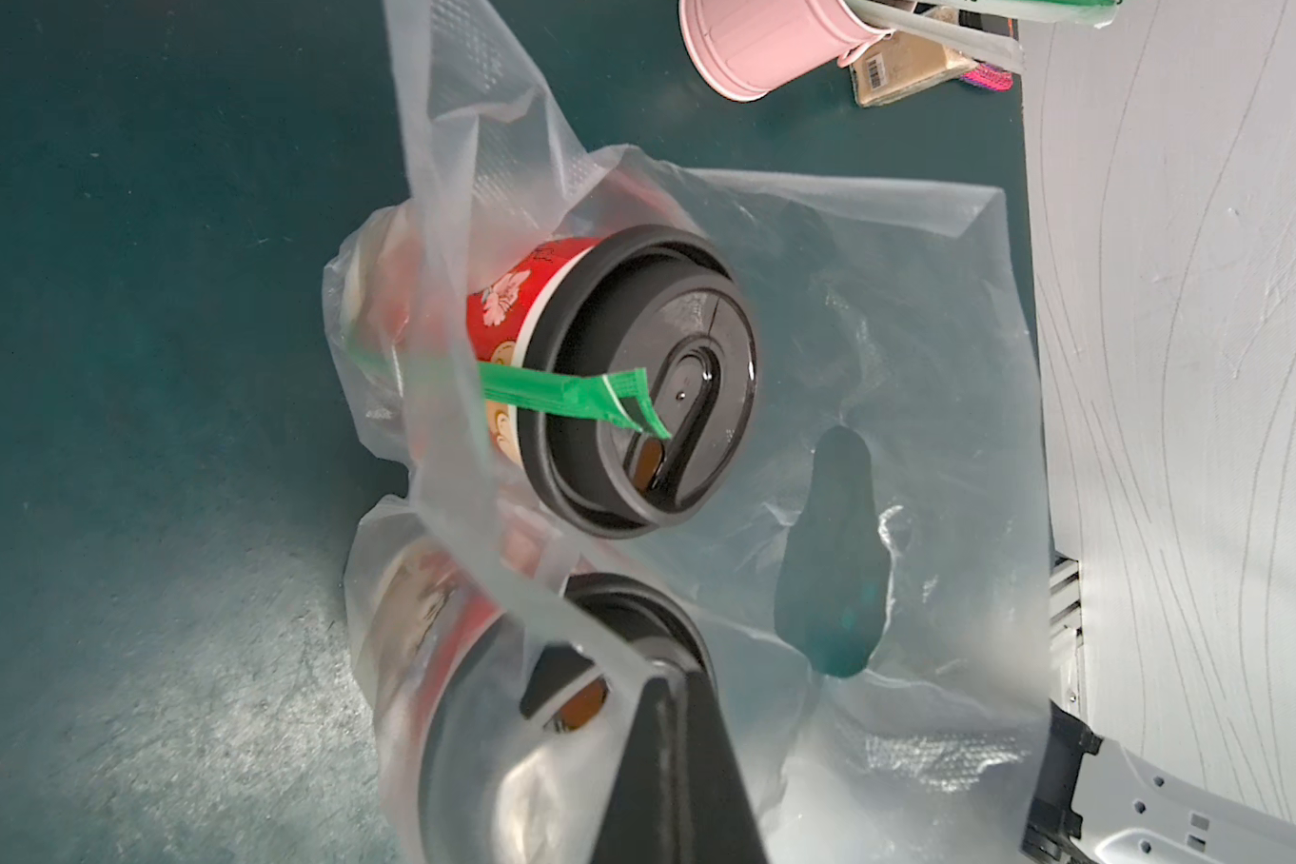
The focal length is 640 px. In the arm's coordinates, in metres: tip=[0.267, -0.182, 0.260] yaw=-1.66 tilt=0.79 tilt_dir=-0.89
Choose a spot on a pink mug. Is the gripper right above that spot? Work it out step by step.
Pink mug: pixel (756, 17)
Going straight down, the gripper lands at: (359, 502)
Gap right in the picture: about 0.189 m
Gap up in the picture: about 0.246 m
Picture right, in the arm's axes = (cos(yaw), sin(yaw)) = (cos(-1.66), sin(-1.66)) = (-0.089, -0.996)
Picture up, in the arm's axes = (-sin(yaw), cos(yaw)) = (0.996, -0.089)
Move = gap right * picture right + gap up * picture up = 0.189 * (-0.089, -0.996) + 0.246 * (0.996, -0.089) = (0.228, -0.210) m
Target = tip + move = (0.267, -0.182) + (0.228, -0.210) = (0.495, -0.392) m
Distance to move = sqrt(0.228^2 + (-0.210)^2) = 0.310 m
Lined up (within 0.02 m)? 0.310 >= 0.02, so no
